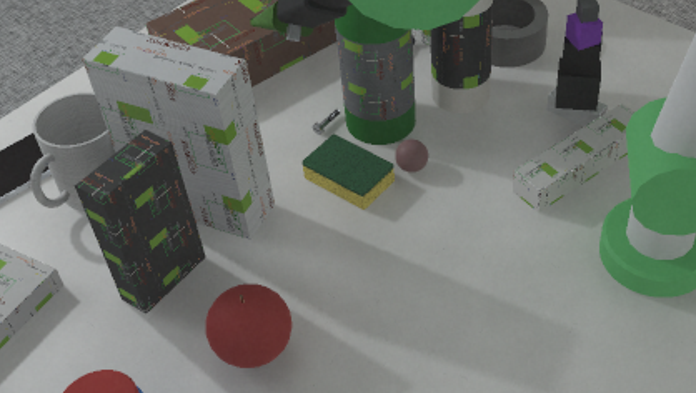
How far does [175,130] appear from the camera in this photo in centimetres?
102.8

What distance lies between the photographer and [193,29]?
50.44 inches

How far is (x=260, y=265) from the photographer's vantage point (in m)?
1.09

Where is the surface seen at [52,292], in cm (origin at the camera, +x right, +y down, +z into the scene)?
(-31.0, 10.2, 107.7)

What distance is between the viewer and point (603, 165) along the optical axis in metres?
1.14

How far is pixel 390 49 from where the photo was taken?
1100mm

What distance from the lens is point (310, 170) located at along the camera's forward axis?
115.1 centimetres

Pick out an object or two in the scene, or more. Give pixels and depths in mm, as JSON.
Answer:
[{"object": "sponge", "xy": [348, 172], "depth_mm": 1134}, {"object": "block", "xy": [580, 59], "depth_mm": 1128}]

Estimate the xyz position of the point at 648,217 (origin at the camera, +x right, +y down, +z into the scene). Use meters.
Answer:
(0.297, 0.021, 0.932)

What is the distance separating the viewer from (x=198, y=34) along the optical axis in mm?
1273

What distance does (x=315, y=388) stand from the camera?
0.97 meters
